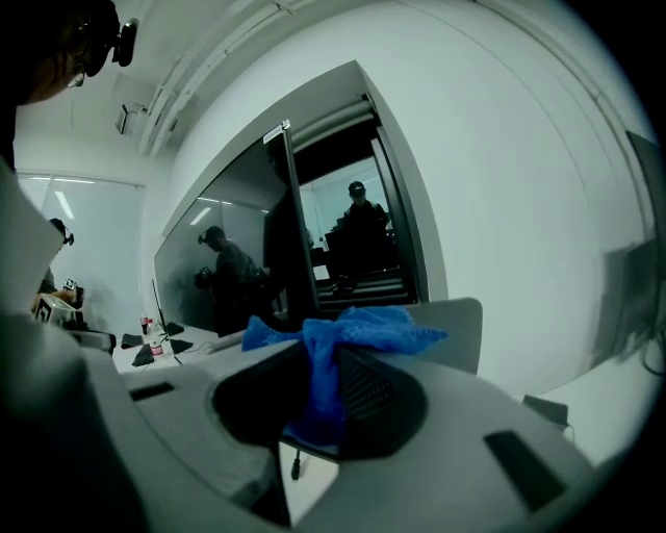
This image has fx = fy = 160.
Input: Out of pixel 457,297 and the cloth at 335,343, which one is the farther away?
Output: Pixel 457,297.
Input: Tell me the distance from the camera to pixel 439,319. Round it.
Output: 8 inches.
Input: Looking at this photo, is pixel 293,182 or pixel 196,375 farther from where the picture was taken?
Output: Pixel 293,182.
Input: Relative to the camera, is pixel 425,163 nearer than pixel 194,196? True or false?
Output: True.
Input: What's the z-distance of pixel 200,148 from the camera? Round it.
Output: 31 inches.
Input: Next, the distance between the cloth at 335,343 and pixel 457,297. Round it.
Output: 11 inches.
Input: How far does pixel 194,196 sit from pixel 200,148? Round it.
Output: 14 inches.
